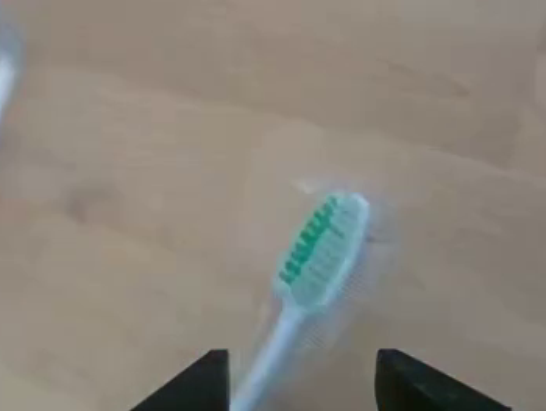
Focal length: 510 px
### How should the jaws travel relative to themselves to get to the toothbrush at (322,261)?
right: 0.007 m, up: 0.016 m and forward: 0.025 m

